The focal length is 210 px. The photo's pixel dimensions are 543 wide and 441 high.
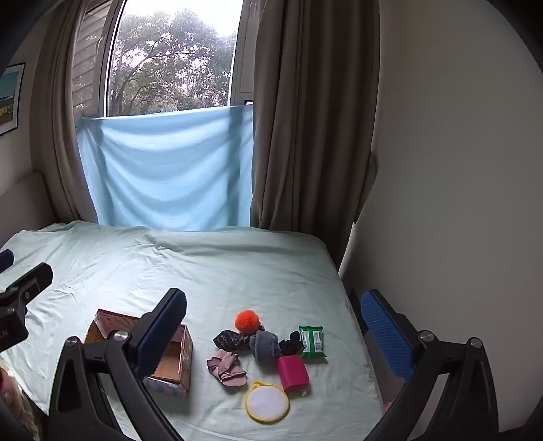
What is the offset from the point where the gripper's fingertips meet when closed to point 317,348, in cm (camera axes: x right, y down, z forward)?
(12.8, 29.0, 38.5)

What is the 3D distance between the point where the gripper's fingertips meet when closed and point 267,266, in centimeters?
72.1

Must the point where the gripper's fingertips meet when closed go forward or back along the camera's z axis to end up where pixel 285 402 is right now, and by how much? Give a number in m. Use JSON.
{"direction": "forward", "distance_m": 0.260}

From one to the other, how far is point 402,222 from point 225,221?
0.975 meters

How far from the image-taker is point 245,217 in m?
1.258

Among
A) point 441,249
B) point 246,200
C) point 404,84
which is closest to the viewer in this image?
point 441,249

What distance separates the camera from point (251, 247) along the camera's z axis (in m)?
0.902

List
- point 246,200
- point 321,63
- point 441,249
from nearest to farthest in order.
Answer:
point 441,249, point 321,63, point 246,200

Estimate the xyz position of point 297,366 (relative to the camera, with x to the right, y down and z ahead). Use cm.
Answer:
(6.8, 34.9, 46.2)

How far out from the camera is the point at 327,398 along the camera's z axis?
0.404 m

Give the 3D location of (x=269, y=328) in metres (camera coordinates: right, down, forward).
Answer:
(-0.005, 0.298, 0.603)

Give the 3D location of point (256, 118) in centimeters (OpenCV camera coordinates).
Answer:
(-6.4, -48.4, 79.7)

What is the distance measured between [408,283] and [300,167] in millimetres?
679

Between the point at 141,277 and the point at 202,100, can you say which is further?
the point at 202,100

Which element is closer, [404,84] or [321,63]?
[404,84]

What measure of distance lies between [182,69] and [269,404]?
1463 mm

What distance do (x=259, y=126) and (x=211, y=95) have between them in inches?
16.02

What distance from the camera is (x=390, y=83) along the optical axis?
615 millimetres

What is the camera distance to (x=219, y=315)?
0.630m

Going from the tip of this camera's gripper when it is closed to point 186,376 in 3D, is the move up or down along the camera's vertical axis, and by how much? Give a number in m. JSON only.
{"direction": "down", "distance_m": 0.327}

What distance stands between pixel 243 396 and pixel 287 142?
0.897 metres

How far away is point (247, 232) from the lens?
966 millimetres

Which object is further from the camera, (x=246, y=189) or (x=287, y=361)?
(x=246, y=189)

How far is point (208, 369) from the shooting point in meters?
0.463

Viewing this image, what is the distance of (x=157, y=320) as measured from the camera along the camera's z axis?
80mm

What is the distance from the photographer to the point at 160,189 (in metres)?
1.117

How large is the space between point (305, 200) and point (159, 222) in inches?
36.19
